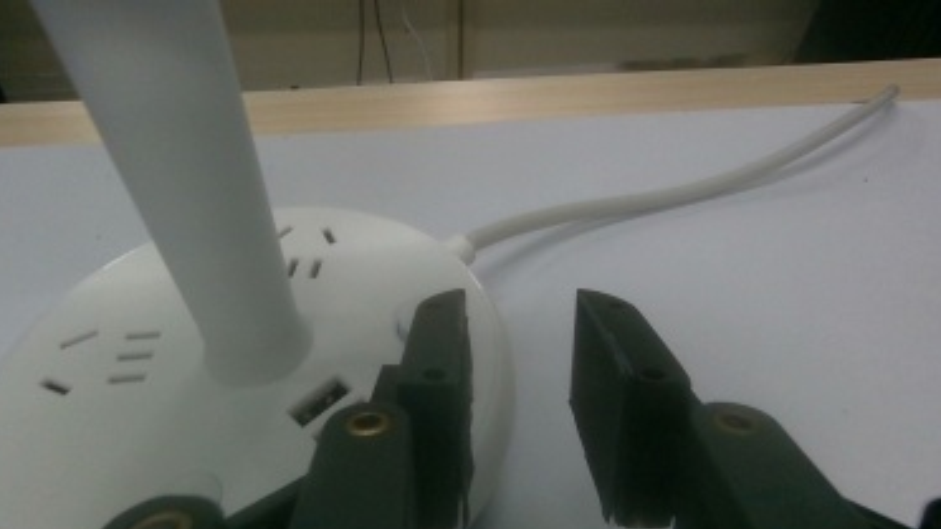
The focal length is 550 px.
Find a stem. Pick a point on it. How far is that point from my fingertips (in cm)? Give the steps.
Where the fingertips would meet: at (518, 335), depth: about 11.2 cm
Stem: at (196, 191), depth: about 8.8 cm
Forward = object depth - fingertip depth = 8.8 - 11.2 = -2.4 cm
Right of the fingertips: about -5.4 cm
Down from the fingertips: about -2.5 cm
Distance = sqrt(forward^2 + right^2 + down^2) = sqrt((-2.4)^2 + (-5.4)^2 + (-2.5)^2) = 6.4 cm
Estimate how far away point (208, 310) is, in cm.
10.7
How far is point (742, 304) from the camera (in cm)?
18.1
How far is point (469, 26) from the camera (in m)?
1.270
